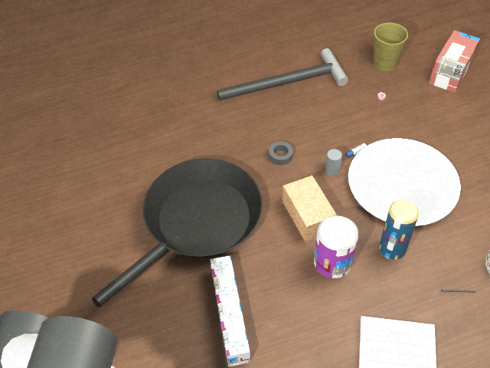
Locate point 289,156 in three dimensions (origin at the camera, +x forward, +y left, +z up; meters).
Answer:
(1.360, -0.095, 0.061)

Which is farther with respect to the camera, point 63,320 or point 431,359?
point 431,359

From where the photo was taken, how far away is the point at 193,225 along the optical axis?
4.180 feet

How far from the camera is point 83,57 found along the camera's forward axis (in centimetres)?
159.9

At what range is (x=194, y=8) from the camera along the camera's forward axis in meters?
1.707

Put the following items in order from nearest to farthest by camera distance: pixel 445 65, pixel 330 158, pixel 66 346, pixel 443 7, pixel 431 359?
1. pixel 66 346
2. pixel 431 359
3. pixel 330 158
4. pixel 445 65
5. pixel 443 7

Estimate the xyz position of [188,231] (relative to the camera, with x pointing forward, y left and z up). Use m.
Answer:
(1.266, 0.113, -0.097)

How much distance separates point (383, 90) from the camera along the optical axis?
1.499 m

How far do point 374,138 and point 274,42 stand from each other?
15.59 inches

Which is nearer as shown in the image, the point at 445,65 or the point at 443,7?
the point at 445,65

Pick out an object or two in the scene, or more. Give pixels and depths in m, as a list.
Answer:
- can [398,229]: 1.133 m

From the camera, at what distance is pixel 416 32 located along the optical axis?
162.4 centimetres

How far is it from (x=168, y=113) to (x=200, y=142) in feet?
0.409

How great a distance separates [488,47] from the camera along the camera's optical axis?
1.584 meters

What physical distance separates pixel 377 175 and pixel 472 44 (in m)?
0.428

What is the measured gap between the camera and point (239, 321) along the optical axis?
109.7 cm

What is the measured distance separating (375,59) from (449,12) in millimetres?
307

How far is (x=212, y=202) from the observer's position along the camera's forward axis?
1.308 metres
